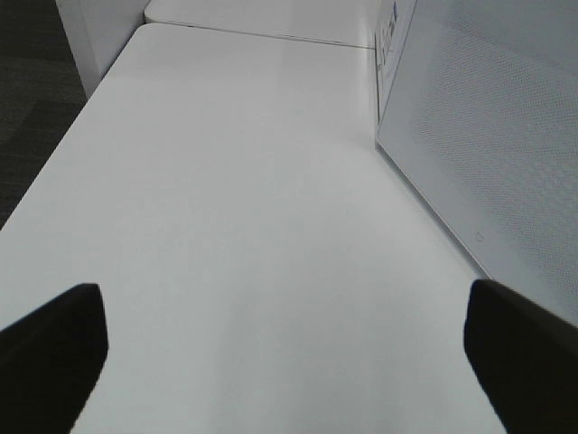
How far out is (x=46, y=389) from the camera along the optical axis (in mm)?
93

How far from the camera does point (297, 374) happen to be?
0.350m

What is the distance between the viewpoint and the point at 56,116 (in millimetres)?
1580

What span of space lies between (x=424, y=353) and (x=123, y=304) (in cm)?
25.5

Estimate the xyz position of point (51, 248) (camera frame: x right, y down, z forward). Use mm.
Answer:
(-218, 47, 415)

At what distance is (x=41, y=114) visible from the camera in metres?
1.581

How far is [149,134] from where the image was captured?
531mm

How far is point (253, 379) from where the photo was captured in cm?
34.5

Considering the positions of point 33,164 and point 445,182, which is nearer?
point 445,182

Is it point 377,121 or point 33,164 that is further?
point 33,164

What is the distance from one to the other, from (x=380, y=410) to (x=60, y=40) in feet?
6.713

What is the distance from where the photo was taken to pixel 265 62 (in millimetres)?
642

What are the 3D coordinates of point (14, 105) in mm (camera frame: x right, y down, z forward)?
(-974, -329, 1610)

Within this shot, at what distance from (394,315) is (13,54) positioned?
1.989 m

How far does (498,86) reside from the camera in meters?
0.342

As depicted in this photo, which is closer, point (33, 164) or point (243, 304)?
point (243, 304)

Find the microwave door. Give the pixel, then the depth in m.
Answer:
(478, 136), 0.374 m

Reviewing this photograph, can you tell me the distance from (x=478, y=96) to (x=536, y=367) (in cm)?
31.3
